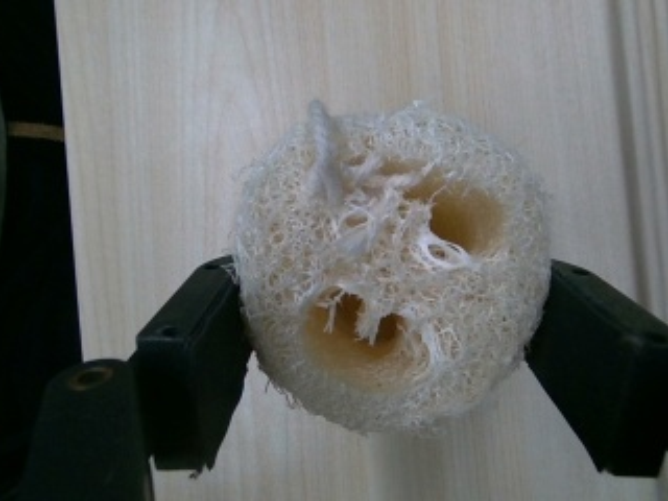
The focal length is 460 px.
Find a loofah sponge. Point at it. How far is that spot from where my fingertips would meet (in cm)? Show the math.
Where the fingertips would meet: at (379, 276), depth: about 11.2 cm
Loofah sponge: at (391, 257), depth: about 6.9 cm
Ahead = object depth - fingertip depth = 6.9 - 11.2 = -4.3 cm
Right of the fingertips: about -0.2 cm
Down from the fingertips: about -0.5 cm
Total distance = sqrt(ahead^2 + right^2 + down^2) = sqrt((-4.3)^2 + (-0.2)^2 + (-0.5)^2) = 4.3 cm
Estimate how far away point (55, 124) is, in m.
0.298
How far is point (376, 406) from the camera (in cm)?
7.2
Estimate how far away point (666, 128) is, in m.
0.155
